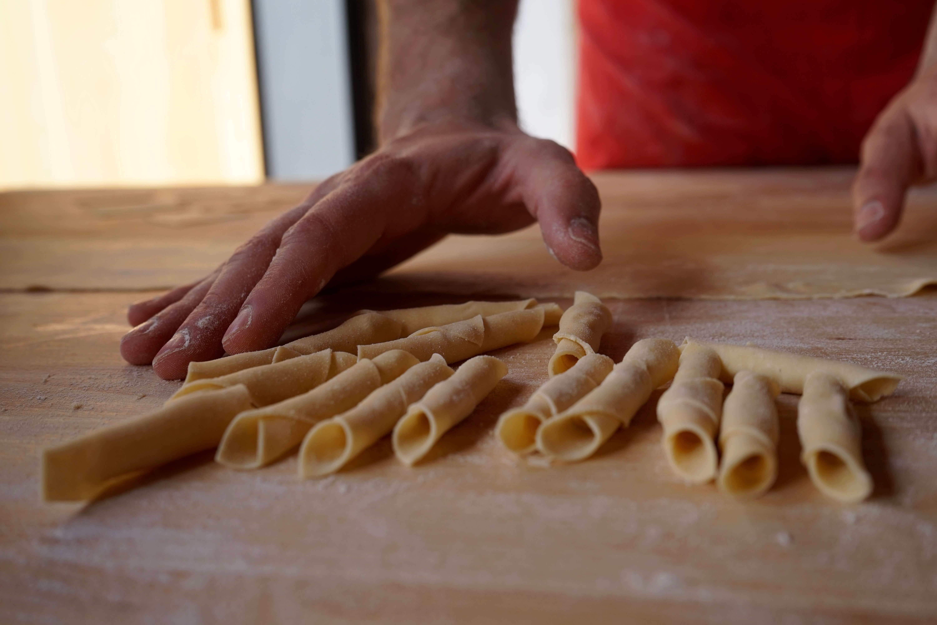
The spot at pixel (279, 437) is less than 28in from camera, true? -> Yes.
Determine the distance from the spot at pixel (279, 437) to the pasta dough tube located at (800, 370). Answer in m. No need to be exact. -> approx 0.18m
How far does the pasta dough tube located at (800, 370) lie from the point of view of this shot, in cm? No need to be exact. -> 32cm.
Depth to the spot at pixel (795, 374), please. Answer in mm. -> Approximately 319mm.
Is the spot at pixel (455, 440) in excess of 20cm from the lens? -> Yes.
